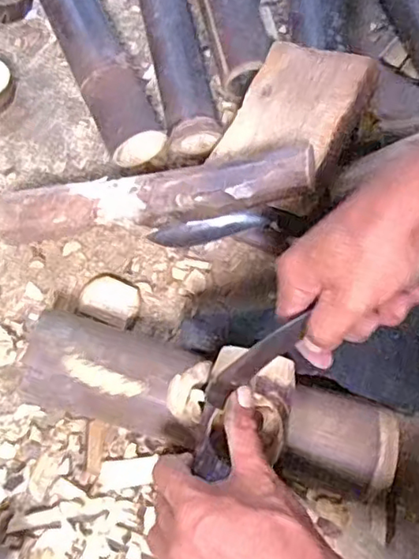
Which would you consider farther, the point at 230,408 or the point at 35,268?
the point at 35,268

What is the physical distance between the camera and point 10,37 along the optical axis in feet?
2.11

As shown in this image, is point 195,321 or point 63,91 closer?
point 195,321

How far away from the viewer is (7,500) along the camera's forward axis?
19.40 inches

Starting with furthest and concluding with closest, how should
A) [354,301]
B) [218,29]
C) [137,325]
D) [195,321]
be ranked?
[218,29] > [137,325] > [195,321] > [354,301]

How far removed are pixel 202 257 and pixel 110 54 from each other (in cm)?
22.6

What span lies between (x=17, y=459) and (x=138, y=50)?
44.5 cm

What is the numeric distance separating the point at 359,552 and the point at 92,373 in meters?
0.27

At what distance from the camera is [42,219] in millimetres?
520

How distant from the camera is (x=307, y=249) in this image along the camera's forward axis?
1.257ft

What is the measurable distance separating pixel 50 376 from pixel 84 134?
272 mm

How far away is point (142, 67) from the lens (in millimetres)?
650

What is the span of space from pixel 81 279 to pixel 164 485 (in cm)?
21.7

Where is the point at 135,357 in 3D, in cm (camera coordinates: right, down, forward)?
(-6.2, 6.2, 49.1)

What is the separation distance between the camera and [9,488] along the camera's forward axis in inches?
19.58

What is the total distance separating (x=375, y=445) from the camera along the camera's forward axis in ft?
1.62

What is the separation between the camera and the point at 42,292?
55.2 centimetres

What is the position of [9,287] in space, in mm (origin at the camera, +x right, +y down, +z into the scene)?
(-188, 7, 548)

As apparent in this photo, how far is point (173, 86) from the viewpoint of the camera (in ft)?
1.97

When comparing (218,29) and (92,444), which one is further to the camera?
(218,29)

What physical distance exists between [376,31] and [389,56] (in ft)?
0.13

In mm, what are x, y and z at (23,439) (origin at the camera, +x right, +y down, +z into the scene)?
(-159, 134, 510)

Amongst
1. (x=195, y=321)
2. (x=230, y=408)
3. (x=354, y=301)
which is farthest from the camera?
(x=195, y=321)
